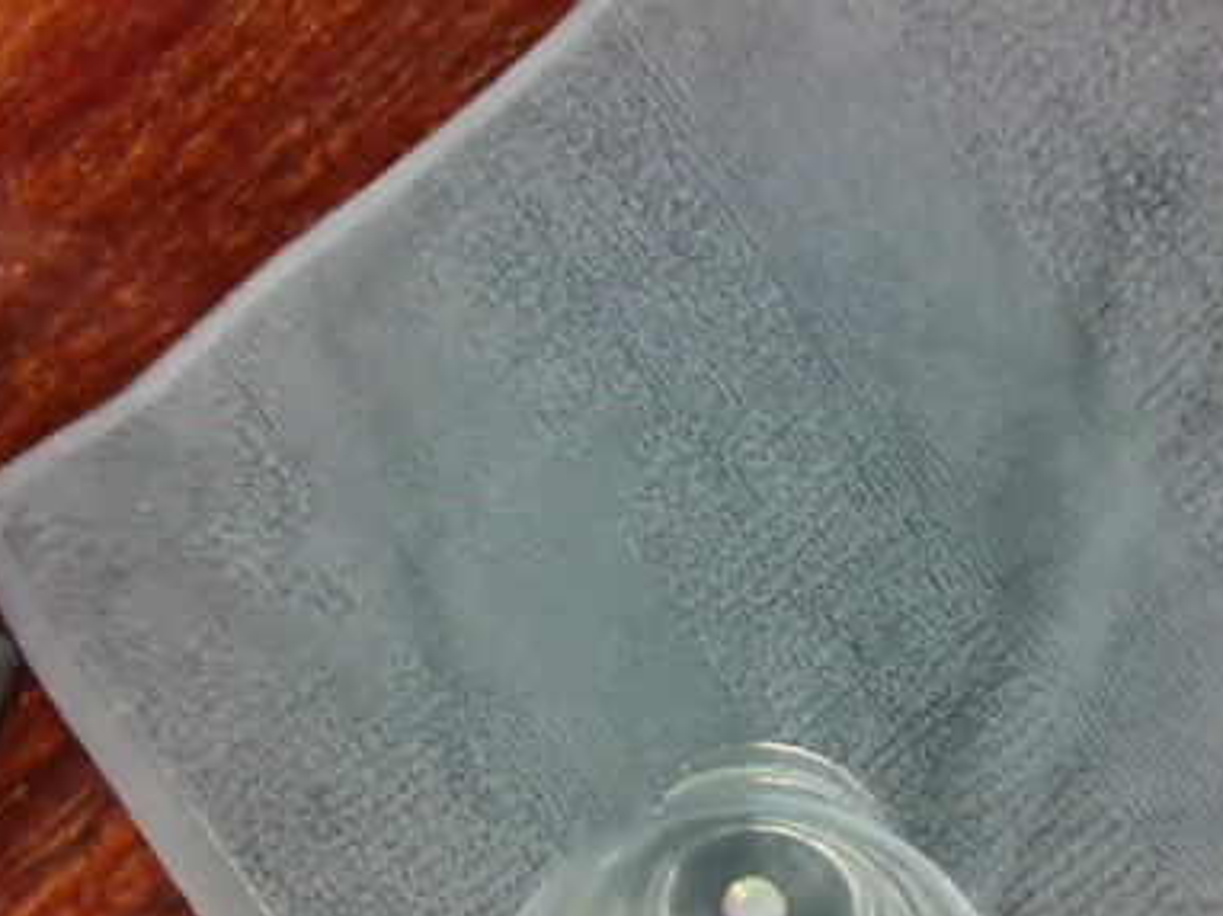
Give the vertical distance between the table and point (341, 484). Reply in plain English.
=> Its height is 0.0 in.
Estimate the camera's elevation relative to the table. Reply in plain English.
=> The camera is at 14.6 in.
